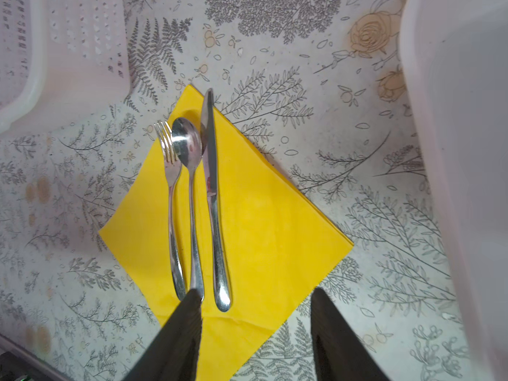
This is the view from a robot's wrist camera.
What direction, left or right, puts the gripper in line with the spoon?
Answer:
left
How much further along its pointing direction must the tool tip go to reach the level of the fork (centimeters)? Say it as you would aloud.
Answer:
sixteen centimetres
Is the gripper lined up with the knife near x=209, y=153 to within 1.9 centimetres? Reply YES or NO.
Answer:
NO
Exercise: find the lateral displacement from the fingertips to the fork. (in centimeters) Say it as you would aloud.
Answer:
left by eight centimetres
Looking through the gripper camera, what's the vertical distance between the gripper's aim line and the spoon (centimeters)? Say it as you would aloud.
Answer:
up by one centimetre
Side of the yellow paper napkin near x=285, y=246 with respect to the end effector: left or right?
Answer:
right
